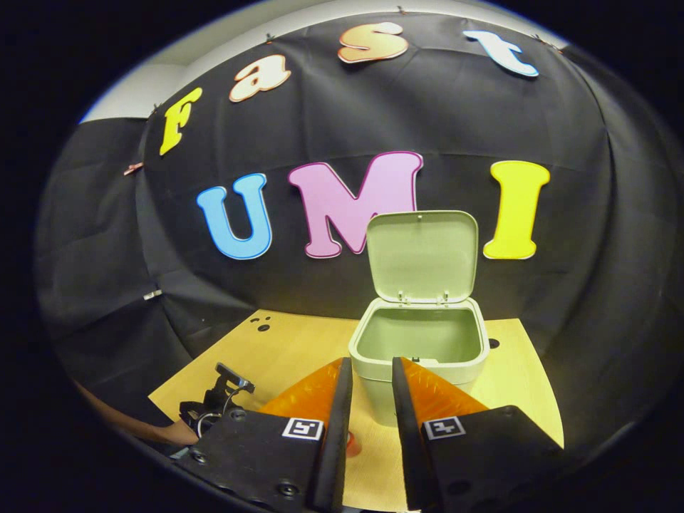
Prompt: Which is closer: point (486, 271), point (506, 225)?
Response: Point (506, 225).

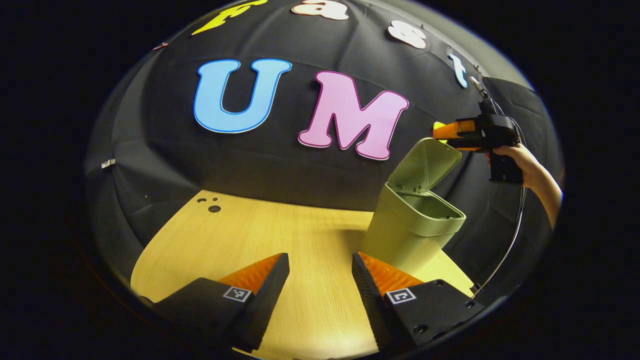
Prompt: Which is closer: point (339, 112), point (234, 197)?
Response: Point (339, 112).

